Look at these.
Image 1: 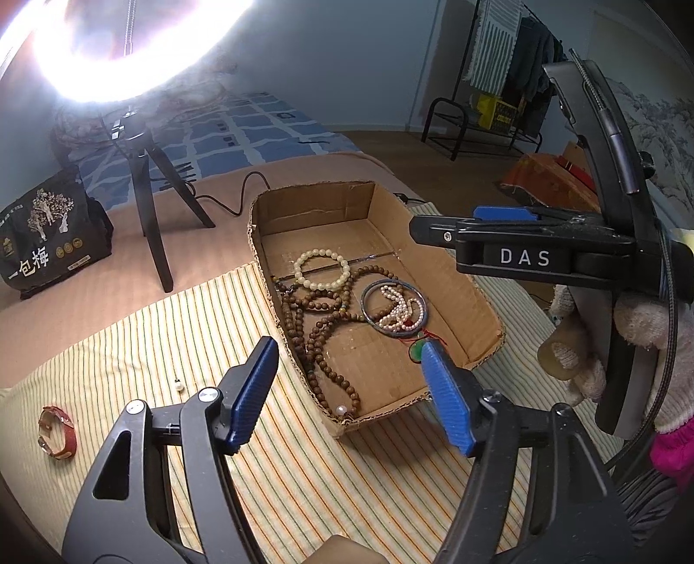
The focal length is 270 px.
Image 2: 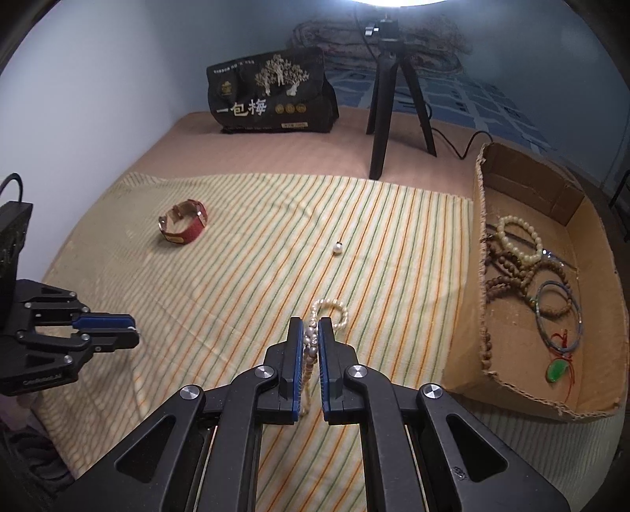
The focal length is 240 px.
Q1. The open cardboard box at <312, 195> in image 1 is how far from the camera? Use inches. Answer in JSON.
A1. {"answer_in": 12.7}

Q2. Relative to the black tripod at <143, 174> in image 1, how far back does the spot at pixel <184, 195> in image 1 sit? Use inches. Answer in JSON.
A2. {"answer_in": 3.1}

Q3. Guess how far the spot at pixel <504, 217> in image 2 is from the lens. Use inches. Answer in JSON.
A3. {"answer_in": 7.4}

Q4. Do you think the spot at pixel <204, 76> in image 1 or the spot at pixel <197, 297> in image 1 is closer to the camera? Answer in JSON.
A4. {"answer": "spot at pixel <197, 297> in image 1"}

